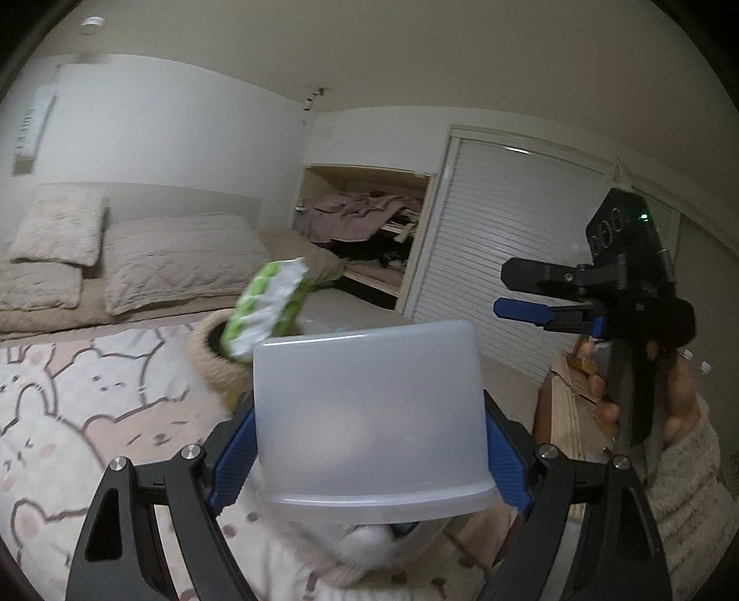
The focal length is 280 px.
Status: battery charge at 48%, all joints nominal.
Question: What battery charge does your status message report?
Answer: 48%

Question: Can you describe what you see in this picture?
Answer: A bedroom with a bed covered in a cartoon-animal blanket, pillows, an open shelf of folded fabric, and a person's hand holding a second gripper at the right, while my gripper is around a translucent plastic container.

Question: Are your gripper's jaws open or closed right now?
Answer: They are open, spread around a plastic container.

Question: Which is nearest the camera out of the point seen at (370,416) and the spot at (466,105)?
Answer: The point seen at (370,416) is closer.

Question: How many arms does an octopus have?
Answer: Eight

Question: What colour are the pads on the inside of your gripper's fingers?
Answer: Blue

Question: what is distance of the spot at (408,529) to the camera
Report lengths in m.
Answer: About 0.198 meters from the camera.

